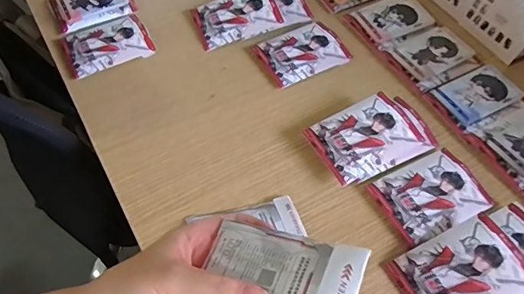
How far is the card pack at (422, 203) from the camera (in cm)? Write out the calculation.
Opposite edges: (387, 217), (471, 173)
True size ≈ 9.3 cm
Size in pixels = sqrt((471 - 387)^2 + (217 - 173)^2) = 95 px
Focal length ≈ 440 px
Depth = focal length * true size / size in pixels = 440 * 9.3 / 95 = 43.1 cm
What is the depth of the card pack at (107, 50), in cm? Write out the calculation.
Opposite edges: (67, 59), (148, 33)
True size ≈ 10.5 cm
Size in pixels = sqrt((148 - 67)^2 + (59 - 33)^2) = 85 px
Depth = focal length * true size / size in pixels = 440 * 10.5 / 85 = 54.4 cm
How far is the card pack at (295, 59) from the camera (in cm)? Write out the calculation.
Opposite edges: (264, 68), (338, 39)
True size ≈ 9.7 cm
Size in pixels = sqrt((338 - 264)^2 + (68 - 39)^2) = 79 px
Depth = focal length * true size / size in pixels = 440 * 9.7 / 79 = 54.0 cm
